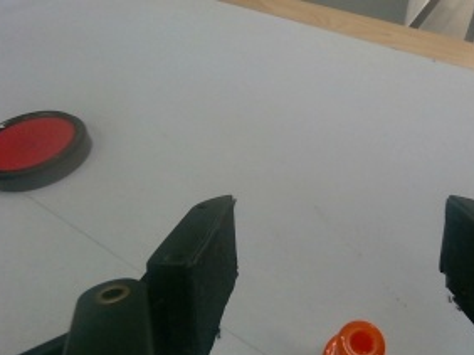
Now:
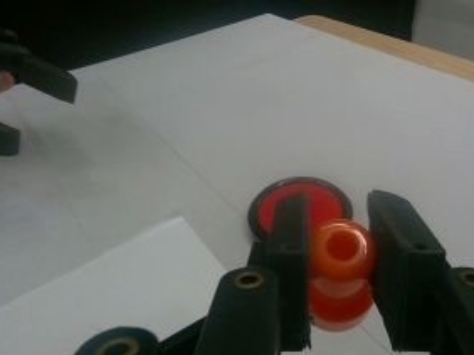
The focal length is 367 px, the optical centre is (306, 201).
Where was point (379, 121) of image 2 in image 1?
[143, 54]
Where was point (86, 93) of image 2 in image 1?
out of view
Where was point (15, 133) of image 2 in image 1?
out of view
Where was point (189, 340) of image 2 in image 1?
on the gripper
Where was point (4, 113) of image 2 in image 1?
out of view
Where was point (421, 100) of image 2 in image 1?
[190, 29]
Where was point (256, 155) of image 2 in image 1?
[1, 101]
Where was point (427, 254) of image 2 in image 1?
on the gripper
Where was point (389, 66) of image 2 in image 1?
[167, 0]
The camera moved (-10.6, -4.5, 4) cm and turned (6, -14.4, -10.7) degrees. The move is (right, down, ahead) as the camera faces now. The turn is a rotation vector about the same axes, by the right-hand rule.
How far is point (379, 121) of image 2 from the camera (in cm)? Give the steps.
Same point in image 1: (143, 54)
Lens distortion: small
Corrected for the turn = (143, 54) rotated by (-6, 14.4, 10.7) degrees = (271, 88)
Disparity in x = 271 − 379 = -108 px
Pixels from centre = 271 − 306 = -35 px
Depth = (focal length × move right − pixels from centre × move ahead) ÷ disparity = (367 × (-10.6) − (-35) × 4) ÷ (-108) = (-3890.2 − (-140)) ÷ (-108) = -3750.2 ÷ (-108) = 34.7 cm
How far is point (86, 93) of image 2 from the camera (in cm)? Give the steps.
Same point in image 1: out of view, so can't triangulate
Depth ≈ 41.7 cm
